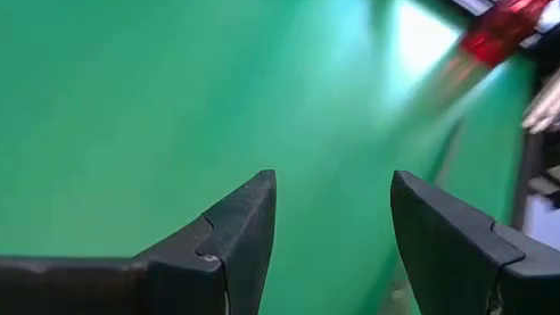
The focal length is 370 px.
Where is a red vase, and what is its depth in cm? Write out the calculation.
Position in the image: (504, 25)
Opposite edges: (496, 2), (531, 34)
Span in the image = √((531 - 496)² + (34 - 2)²) = 47 px
Physical span ≈ 5.4 cm
Depth = focal length × physical span / span in the image = 370 × 5.4 / 47 = 42.5 cm
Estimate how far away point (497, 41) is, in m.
0.428
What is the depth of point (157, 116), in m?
0.283
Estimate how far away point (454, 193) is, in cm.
33.7
